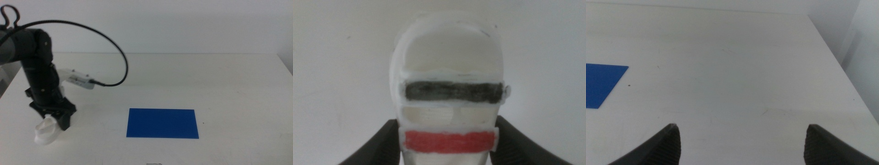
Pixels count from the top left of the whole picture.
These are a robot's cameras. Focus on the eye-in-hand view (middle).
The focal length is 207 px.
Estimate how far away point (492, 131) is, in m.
0.093
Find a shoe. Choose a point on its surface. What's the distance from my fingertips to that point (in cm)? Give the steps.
Where the fingertips would meet: at (448, 133), depth ≈ 11.9 cm
Shoe: at (448, 69), depth ≈ 8.8 cm
Forward = object depth - fingertip depth = 8.8 - 11.9 = -3.1 cm
Right of the fingertips ≈ -0.1 cm
Down from the fingertips ≈ -3.5 cm
Straight-line distance = √(forward² + right² + down²) = √((-3.1)² + (-0.1)² + (-3.5)²) = 4.7 cm
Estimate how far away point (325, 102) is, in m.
0.167
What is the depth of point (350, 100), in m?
0.167
